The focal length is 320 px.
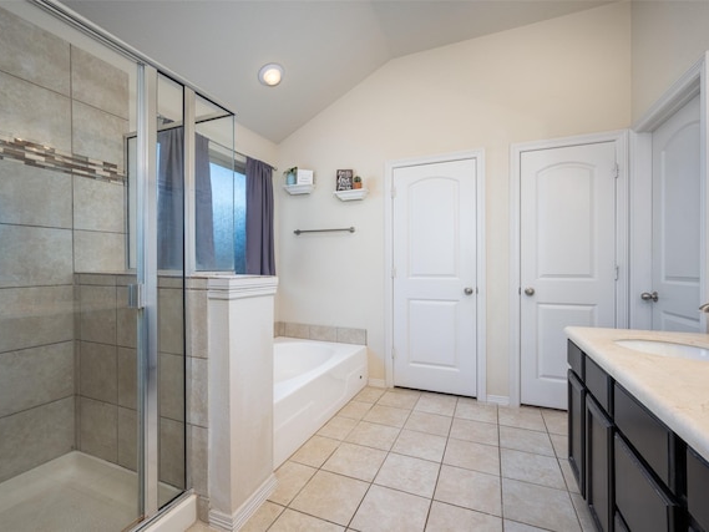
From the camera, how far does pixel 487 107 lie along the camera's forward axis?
2.52 metres

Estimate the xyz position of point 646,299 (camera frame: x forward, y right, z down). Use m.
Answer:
(2.07, 1.94, 0.22)

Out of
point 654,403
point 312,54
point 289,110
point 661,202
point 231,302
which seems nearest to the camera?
point 654,403

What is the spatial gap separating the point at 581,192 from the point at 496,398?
1.69 meters

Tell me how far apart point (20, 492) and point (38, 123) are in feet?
5.77

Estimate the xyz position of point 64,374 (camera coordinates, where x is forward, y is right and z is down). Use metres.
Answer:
(1.72, -1.55, 0.58)

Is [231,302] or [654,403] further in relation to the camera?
[231,302]

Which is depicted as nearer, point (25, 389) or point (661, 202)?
point (25, 389)

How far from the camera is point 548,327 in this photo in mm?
2380

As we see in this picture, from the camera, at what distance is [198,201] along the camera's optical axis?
1.52 meters

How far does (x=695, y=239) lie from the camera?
1.65 m

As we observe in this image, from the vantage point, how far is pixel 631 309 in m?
2.15

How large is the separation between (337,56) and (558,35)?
167cm

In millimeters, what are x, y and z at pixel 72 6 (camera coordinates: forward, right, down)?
(1575, -1377, -1269)

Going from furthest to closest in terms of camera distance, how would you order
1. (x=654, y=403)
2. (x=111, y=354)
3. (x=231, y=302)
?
(x=111, y=354)
(x=231, y=302)
(x=654, y=403)

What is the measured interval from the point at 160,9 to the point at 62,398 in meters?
2.14

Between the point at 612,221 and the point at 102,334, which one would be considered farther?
the point at 612,221

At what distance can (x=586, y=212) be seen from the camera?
2277 millimetres

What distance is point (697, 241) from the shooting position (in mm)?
1639

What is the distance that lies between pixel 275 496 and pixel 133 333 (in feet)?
3.30

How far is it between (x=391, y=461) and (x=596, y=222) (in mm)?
2139

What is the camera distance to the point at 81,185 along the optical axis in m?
1.70

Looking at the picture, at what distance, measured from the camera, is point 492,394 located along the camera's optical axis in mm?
2522
